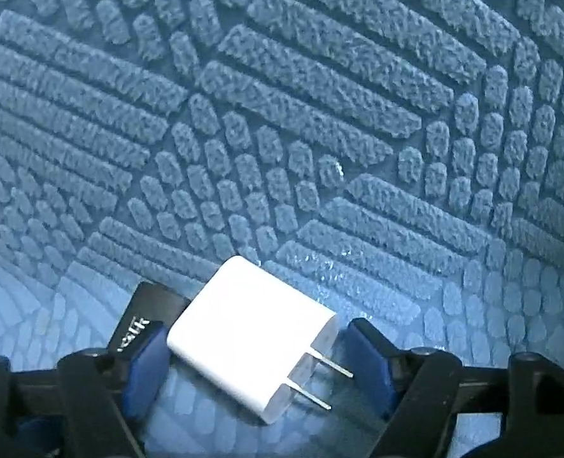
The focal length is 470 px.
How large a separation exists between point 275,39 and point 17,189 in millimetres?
112

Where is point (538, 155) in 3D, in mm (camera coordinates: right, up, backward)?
(81, 22, -132)

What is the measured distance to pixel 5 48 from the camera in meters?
0.113

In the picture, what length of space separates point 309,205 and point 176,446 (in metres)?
0.098

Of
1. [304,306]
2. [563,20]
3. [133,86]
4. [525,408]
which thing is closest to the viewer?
[525,408]

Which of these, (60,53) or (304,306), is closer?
(60,53)

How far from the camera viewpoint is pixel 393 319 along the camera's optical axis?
17.1 centimetres

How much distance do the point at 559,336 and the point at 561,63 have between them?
97 millimetres

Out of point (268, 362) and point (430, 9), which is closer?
point (430, 9)

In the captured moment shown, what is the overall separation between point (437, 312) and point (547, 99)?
8.7cm

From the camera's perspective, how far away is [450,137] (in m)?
0.132

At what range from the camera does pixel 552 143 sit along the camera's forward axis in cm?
13.0

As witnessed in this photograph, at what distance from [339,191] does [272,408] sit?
73 millimetres

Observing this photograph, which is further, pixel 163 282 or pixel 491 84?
pixel 163 282

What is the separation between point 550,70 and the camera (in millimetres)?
110

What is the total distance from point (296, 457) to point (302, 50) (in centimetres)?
12.7

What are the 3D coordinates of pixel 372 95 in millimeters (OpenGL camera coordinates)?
(25, 36, -123)

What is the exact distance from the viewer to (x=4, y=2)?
0.103 metres

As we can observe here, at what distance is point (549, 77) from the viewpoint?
4.40 inches

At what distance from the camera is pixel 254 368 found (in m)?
0.143

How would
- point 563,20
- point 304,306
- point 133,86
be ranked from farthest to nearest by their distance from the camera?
point 304,306 > point 133,86 > point 563,20

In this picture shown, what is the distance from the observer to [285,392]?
0.148 m

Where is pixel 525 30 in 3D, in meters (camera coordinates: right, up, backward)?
(0.064, 0.051, -0.104)
